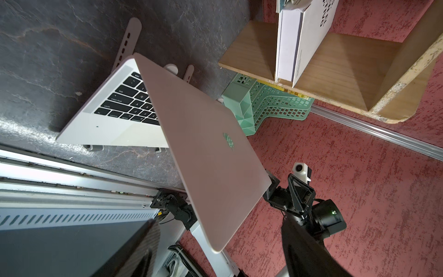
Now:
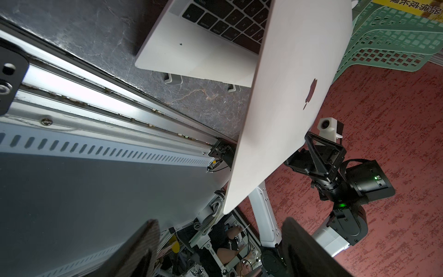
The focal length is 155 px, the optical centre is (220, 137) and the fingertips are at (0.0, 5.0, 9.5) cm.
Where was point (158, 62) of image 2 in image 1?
[79, 138]
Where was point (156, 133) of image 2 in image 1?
[85, 193]
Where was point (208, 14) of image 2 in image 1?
[114, 111]
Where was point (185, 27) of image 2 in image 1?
[98, 118]
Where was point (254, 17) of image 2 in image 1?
[151, 110]
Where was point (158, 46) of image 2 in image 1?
[77, 129]
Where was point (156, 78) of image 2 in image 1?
[81, 148]
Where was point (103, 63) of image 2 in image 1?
[28, 144]
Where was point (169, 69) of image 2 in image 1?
[90, 142]
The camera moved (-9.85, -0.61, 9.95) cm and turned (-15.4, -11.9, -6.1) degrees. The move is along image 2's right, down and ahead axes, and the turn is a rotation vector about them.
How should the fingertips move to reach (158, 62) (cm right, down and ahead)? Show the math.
In image 1: (79, 138)
Lens distortion: small
With the camera's turn undone = (79, 138) rotated by (15.4, 11.9, 6.1) degrees = (127, 86)
Shift in x = 127 - 158 = -31 px
Pixels from centre = 127 - 220 = -93 px
Depth = (focal length × move right - pixels from centre × move ahead) / shift = (155 × (-9.85) - (-93) × 9.95) / (-31) = (-1526.75 - (-925.35)) / (-31) = -601.4 / (-31) = 19.4 cm
Right of the camera ≈ -7.8 cm
Down from the camera ≈ -8.8 cm
From the fingertips = (right, down, depth) - fingertips = (-7.8, -8.8, 19.4) - (0.0, 5.0, 9.5) = (-7.8, -13.8, 9.9) cm
Between the fingers? no
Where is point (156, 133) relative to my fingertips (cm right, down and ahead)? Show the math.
In image 1: (85, 193)
Lens distortion: small, but non-square pixels can throw off triangulation
Depth by eye ≈ 32.0 cm
Right of the camera ≈ -13.0 cm
Down from the camera ≈ -0.7 cm
From the fingertips = (right, down, depth) - fingertips = (-13.0, -0.7, 32.0) - (0.0, 5.0, 9.5) = (-13.0, -5.7, 22.5) cm
Between the fingers? no
